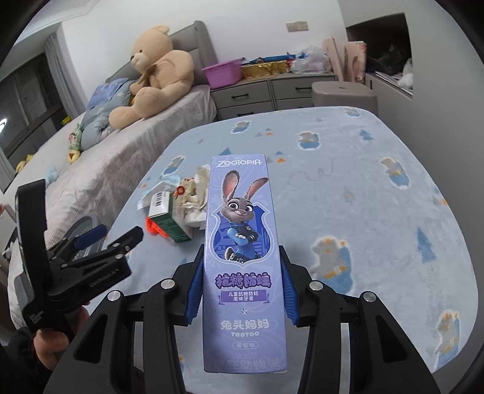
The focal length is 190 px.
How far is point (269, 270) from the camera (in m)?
0.096
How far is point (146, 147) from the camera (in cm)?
77.4
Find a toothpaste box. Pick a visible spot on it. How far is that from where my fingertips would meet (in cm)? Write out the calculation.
Where the fingertips would meet: at (243, 254), depth ≈ 12.9 cm
Toothpaste box: at (244, 328), depth ≈ 7.8 cm
Ahead = object depth − fingertip depth = 7.8 − 12.9 = -5.1 cm
Right of the fingertips ≈ 0.0 cm
Down from the fingertips ≈ 2.7 cm
Distance = √(ahead² + right² + down²) = √((-5.1)² + 0.0² + 2.7²) = 5.8 cm
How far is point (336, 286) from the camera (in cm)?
17.3
